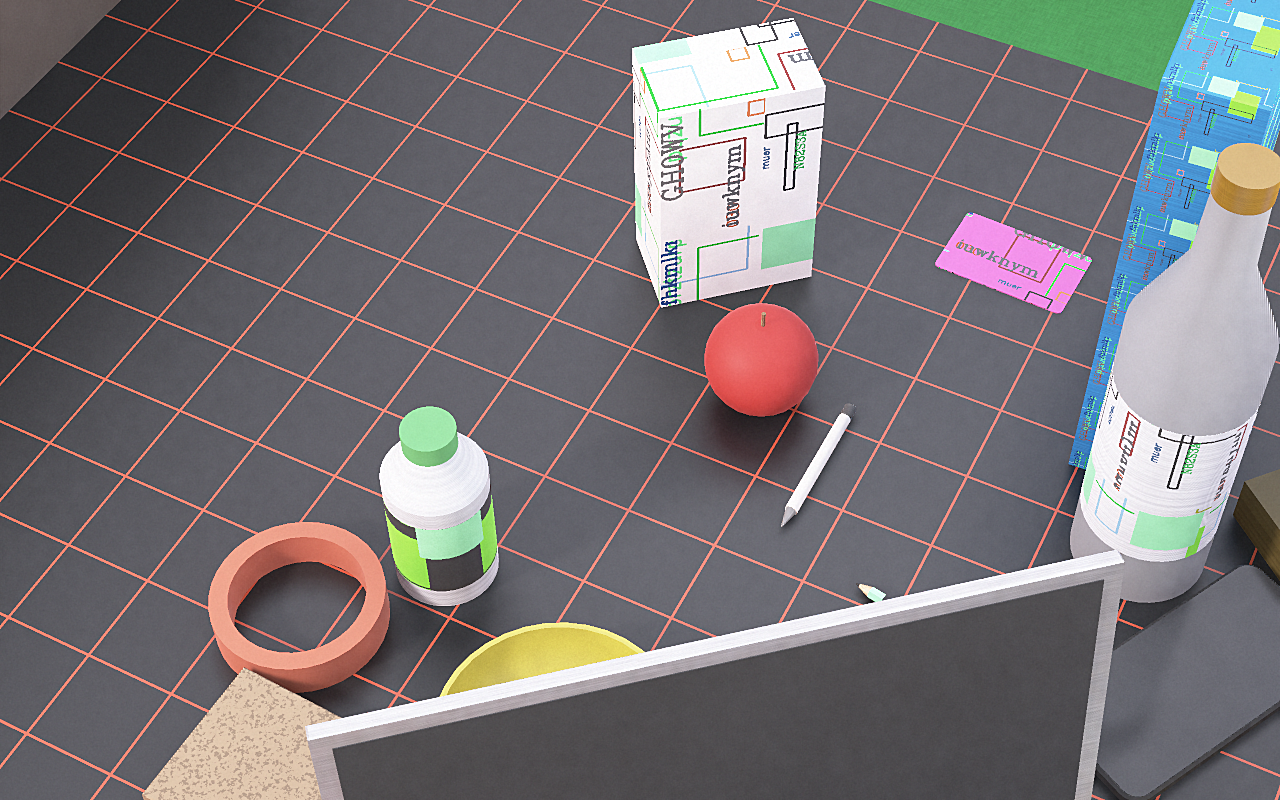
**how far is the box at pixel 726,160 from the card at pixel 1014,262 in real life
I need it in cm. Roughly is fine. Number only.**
22

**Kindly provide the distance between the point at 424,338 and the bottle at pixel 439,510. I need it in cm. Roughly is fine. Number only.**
22

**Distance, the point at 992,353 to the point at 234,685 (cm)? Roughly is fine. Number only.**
50

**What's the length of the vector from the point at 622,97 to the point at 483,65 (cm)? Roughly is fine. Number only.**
10

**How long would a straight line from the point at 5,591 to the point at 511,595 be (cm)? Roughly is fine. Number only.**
29

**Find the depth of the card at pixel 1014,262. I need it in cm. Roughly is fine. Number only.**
132

